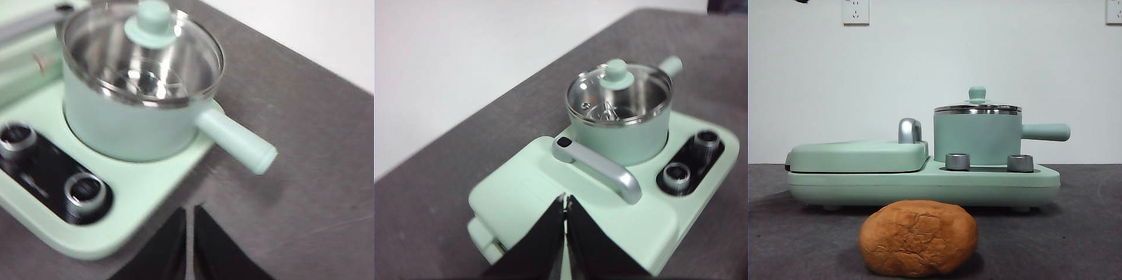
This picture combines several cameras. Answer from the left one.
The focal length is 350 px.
Prompt: you're the gripper. is the pot handle at (237, 142) less than 360 millimetres from your fingertips?
a: Yes
b: No
Response: a

